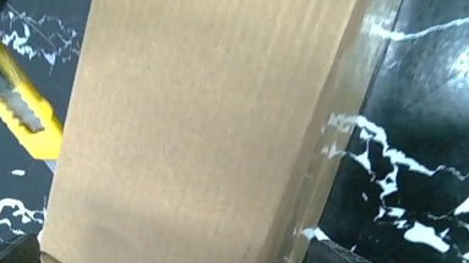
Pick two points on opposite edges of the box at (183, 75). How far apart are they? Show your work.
Physical size ≈ 9.9 cm
Endpoints: (85, 38), (345, 138)
Size in the image = √((345 - 85)² + (138 - 38)²) = 279 px
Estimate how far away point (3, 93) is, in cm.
20.5
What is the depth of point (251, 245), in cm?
14.8
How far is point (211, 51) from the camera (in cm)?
14.7
